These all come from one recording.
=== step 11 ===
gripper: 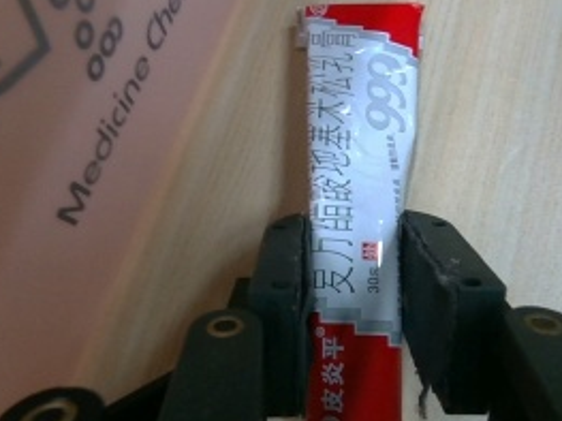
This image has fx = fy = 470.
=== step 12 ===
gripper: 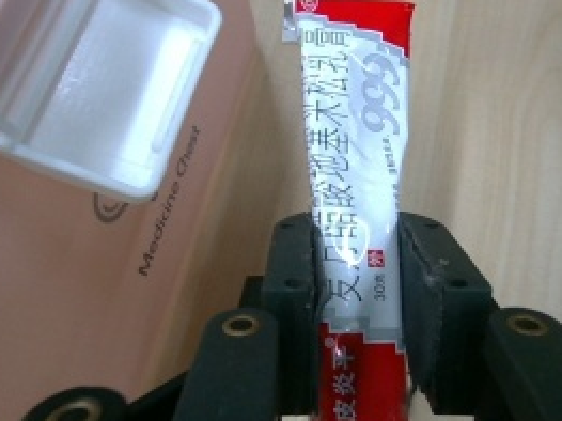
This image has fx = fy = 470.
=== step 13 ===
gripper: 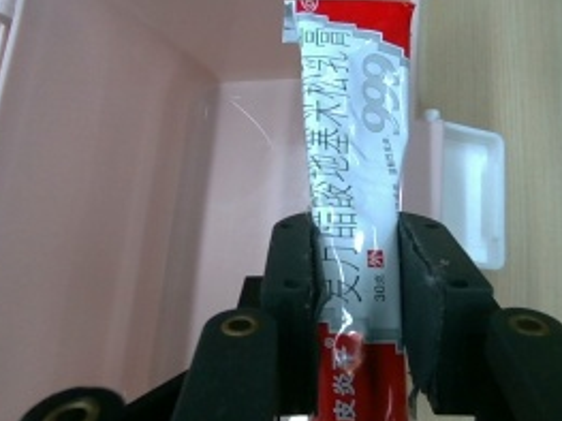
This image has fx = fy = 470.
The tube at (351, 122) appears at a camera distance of 92 millimeters.
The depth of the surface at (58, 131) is 213 millimeters.
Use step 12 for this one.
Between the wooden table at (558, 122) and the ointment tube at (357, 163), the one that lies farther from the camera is the wooden table.
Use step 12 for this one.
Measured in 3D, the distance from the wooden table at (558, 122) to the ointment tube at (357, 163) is 140 millimeters.
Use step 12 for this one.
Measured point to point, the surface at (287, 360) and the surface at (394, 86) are 60 millimeters apart.
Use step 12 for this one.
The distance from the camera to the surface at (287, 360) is 72 millimeters.
